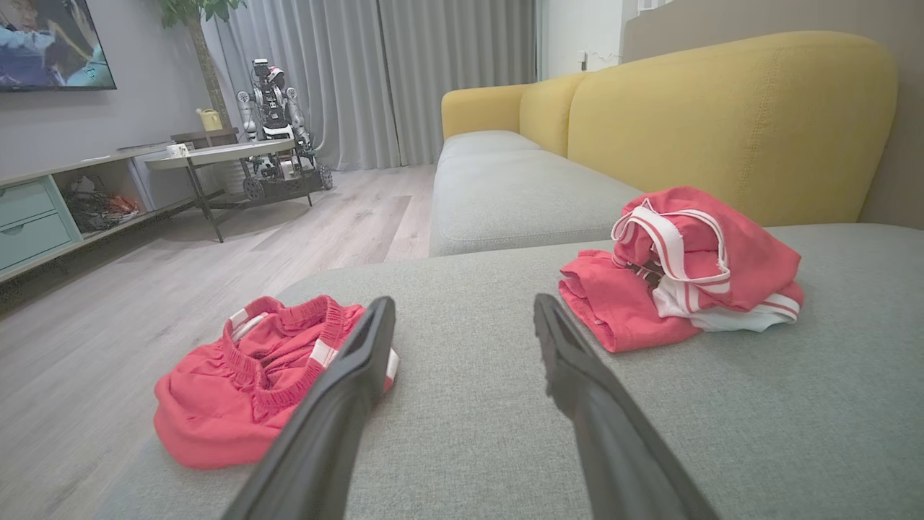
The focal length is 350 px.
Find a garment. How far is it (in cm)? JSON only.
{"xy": [232, 391], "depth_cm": 29.1}
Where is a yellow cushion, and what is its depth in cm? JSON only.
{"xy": [748, 120], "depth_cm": 62.8}
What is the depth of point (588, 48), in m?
2.071
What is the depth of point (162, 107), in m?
2.483
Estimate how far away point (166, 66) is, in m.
2.535
